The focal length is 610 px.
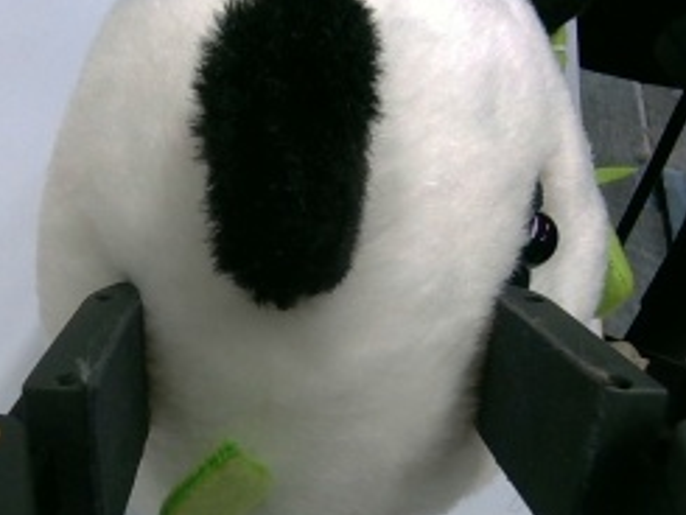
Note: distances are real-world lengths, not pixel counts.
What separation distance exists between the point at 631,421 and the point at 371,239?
3.6cm

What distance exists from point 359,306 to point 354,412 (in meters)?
0.017

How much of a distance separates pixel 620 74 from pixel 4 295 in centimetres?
153.8

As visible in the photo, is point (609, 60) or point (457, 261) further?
point (609, 60)

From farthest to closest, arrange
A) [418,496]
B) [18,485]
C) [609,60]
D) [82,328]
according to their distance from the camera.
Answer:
[609,60], [418,496], [82,328], [18,485]

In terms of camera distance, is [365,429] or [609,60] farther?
[609,60]

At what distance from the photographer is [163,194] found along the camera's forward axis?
8.4 cm

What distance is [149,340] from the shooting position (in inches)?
3.72

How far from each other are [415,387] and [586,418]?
0.085 feet

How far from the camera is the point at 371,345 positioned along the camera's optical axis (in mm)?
86

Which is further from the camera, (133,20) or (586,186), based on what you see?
(586,186)

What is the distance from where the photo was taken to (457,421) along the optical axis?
0.100m

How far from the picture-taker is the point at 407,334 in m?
0.087

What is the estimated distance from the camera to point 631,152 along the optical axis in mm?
1640

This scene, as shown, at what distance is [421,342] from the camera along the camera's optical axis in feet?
0.292

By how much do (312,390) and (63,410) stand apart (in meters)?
0.035

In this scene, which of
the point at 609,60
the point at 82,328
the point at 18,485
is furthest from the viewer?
the point at 609,60

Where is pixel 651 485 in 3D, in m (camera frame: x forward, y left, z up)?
(0.071, -0.034, -0.025)

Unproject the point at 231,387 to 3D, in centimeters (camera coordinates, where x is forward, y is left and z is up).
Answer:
(9.1, 1.7, -2.0)

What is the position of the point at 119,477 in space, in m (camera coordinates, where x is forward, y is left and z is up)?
(0.076, 0.030, -0.029)

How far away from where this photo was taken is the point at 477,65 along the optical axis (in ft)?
0.286

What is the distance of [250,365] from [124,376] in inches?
0.72

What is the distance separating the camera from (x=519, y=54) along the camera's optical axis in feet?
0.306
